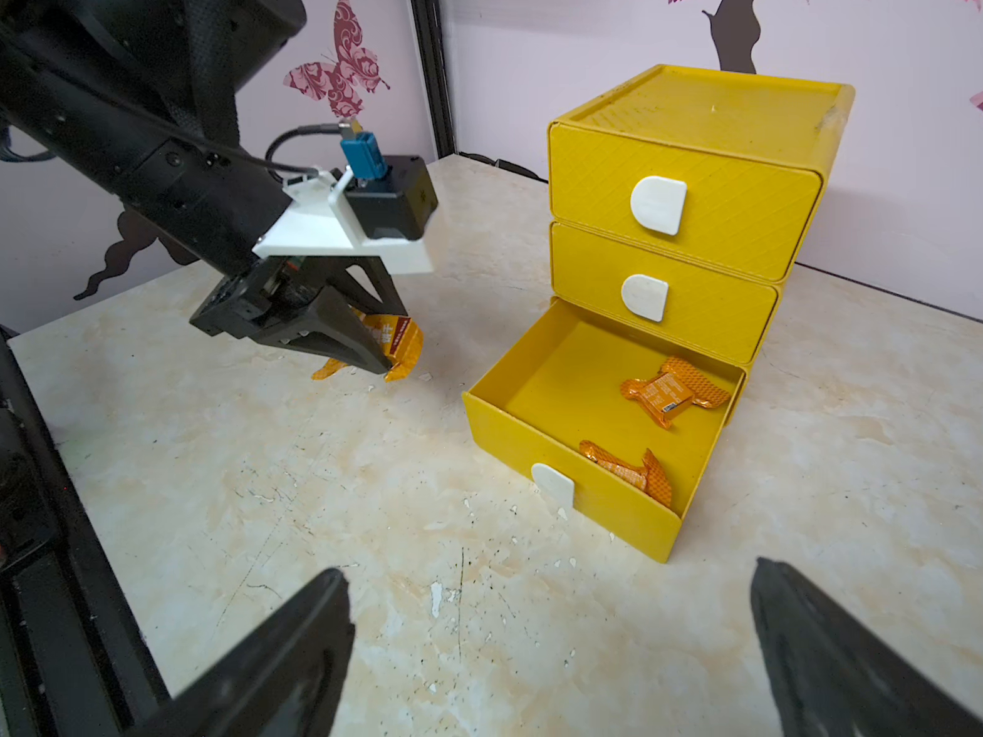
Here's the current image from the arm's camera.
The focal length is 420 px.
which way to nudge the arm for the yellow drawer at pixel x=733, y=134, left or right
right
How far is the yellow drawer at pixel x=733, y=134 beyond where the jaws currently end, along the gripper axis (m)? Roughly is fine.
0.27 m
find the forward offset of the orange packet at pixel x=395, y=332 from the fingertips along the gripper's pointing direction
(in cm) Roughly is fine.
21 cm
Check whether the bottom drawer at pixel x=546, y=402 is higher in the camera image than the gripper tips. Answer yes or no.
yes
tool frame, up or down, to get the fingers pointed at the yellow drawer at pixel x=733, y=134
up
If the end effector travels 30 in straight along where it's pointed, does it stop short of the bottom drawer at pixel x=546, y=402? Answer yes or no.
no
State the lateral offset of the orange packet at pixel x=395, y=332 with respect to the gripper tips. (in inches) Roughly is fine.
left 5 in
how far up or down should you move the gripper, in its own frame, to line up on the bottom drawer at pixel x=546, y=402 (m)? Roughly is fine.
down 0.14 m
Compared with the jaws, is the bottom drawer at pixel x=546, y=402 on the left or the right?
left
